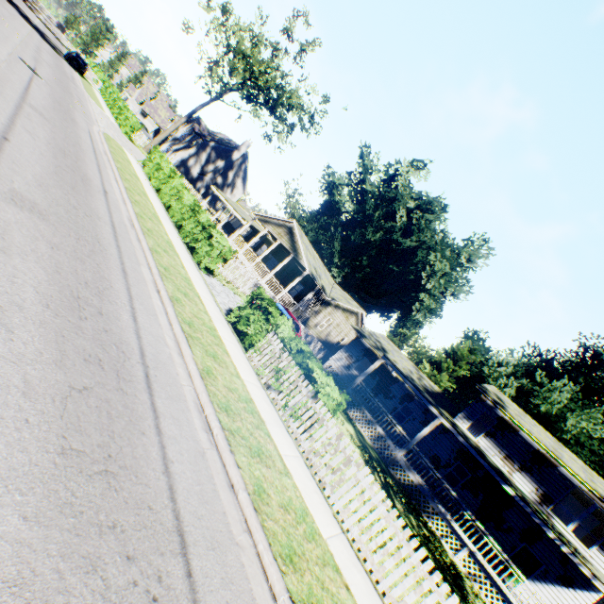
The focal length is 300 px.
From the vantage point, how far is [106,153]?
15.4 meters

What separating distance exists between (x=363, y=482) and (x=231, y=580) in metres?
4.22

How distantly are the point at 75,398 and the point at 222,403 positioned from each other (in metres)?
3.01

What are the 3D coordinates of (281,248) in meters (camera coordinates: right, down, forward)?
(-2.17, -5.71, 32.34)

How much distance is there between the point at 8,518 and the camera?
7.41 feet

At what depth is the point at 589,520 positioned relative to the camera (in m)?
20.3

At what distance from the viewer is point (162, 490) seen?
3594 mm

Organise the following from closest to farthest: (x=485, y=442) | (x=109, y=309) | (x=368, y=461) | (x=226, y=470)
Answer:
(x=226, y=470)
(x=109, y=309)
(x=368, y=461)
(x=485, y=442)

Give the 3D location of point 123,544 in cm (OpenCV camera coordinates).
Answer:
(-166, 225, 280)

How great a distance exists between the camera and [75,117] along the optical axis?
50.8 ft

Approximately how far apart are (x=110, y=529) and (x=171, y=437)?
5.20 feet

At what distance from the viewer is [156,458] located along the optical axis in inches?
152

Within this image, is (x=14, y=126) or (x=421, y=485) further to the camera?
(x=421, y=485)

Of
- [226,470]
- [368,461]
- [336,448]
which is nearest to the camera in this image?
[226,470]

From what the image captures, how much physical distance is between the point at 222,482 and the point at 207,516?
2.37 feet

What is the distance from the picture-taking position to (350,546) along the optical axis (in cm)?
634

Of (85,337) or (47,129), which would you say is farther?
(47,129)

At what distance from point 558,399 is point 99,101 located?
54454 mm

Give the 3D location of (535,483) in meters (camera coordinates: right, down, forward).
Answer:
(14.36, 11.17, 18.56)

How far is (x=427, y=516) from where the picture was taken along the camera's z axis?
17.3 metres

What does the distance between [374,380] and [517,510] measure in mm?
11660

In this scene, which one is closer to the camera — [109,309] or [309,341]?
[109,309]

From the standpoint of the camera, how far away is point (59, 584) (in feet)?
7.33
